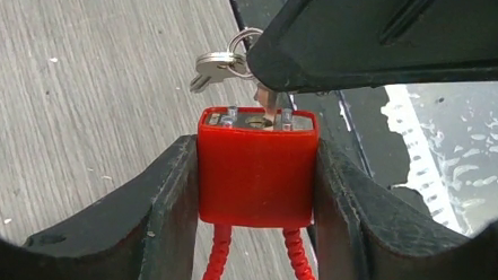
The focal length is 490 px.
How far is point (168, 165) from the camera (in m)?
0.118
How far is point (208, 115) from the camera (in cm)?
13.7
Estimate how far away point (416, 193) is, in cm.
38.0
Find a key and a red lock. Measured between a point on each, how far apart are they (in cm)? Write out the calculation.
Key: pixel (220, 64), depth ≈ 14.3 cm
Red lock: pixel (256, 154), depth ≈ 13.2 cm
Gap across the image ≈ 2.7 cm
Depth gap = 14.3 - 13.2 = 1.1 cm
Distance = sqrt(gap across the image^2 + depth gap^2) = sqrt(2.7^2 + 1.1^2) = 2.9 cm
